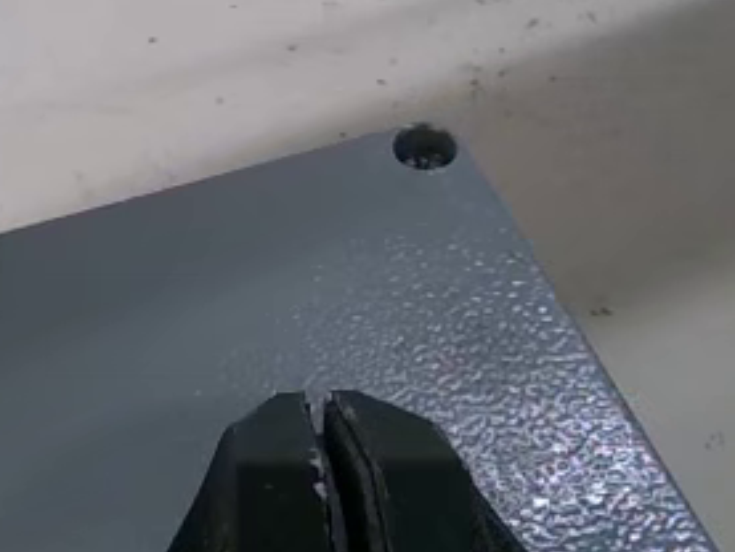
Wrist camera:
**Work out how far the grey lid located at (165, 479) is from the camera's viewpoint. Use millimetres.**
Around 97 mm.

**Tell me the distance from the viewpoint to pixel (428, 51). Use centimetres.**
Around 22.3 cm.

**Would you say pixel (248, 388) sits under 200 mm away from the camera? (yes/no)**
Yes.

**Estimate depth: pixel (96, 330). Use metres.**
Around 0.107 m.

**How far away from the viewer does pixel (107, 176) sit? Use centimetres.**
Around 19.7 cm.

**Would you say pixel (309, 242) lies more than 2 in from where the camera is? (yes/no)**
Yes.

